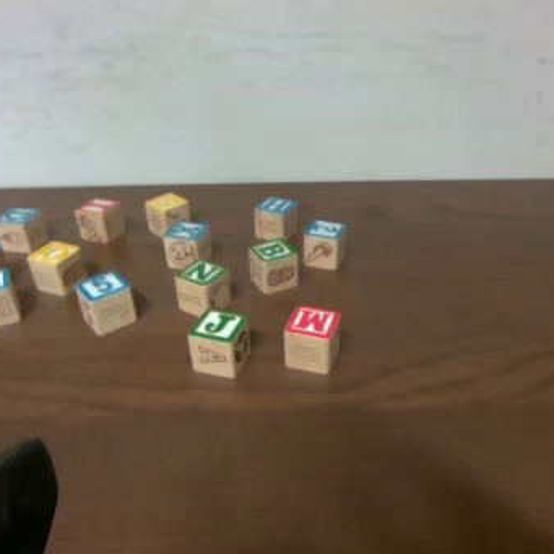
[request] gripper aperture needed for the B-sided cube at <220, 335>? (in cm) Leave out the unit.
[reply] 4.0
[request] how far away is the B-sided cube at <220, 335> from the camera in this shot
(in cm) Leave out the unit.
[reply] 32.7
